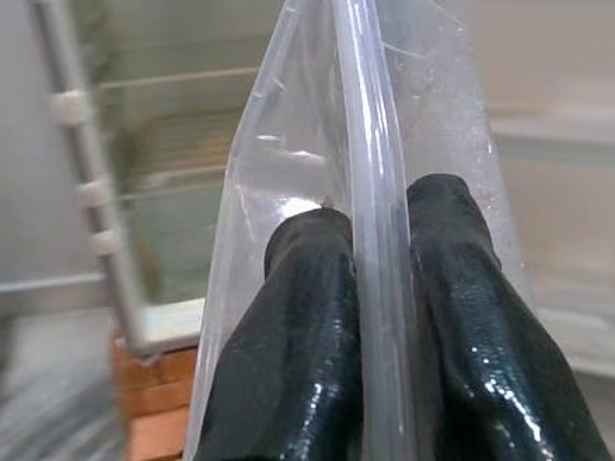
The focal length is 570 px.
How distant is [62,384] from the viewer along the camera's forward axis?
1.191 m

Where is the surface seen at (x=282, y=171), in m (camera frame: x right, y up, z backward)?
(-0.007, 0.016, -0.158)

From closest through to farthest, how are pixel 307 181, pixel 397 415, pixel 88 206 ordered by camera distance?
pixel 397 415 < pixel 307 181 < pixel 88 206

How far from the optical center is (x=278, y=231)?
0.360 feet

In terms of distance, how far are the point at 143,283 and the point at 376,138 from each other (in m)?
0.928

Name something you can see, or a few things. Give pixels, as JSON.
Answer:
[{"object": "clear plastic bag", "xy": [360, 166]}]

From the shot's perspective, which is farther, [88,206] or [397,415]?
[88,206]

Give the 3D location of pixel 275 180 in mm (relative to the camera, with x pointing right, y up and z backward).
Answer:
(-9, 14, -157)

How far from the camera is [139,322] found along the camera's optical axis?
933 millimetres

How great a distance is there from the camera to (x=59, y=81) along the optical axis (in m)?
0.716

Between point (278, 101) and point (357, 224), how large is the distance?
85 millimetres

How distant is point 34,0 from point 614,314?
0.853 metres

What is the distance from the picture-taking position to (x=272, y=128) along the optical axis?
0.157 meters

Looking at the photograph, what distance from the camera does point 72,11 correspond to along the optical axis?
70.0 centimetres

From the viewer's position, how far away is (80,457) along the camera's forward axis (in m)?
1.044

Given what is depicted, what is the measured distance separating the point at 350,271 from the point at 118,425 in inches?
44.70

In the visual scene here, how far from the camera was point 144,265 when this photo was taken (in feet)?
3.173

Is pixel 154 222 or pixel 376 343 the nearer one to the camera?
pixel 376 343
